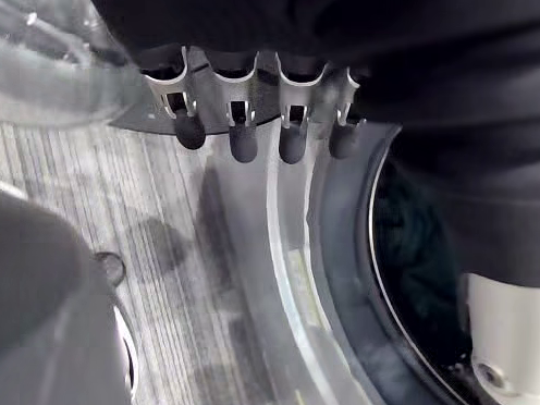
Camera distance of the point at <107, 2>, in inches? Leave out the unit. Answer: 3
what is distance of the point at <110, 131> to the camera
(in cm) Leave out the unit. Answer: 59
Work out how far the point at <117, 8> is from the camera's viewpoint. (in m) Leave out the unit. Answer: 0.09
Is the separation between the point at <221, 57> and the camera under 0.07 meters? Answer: no
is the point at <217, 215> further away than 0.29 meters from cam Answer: yes
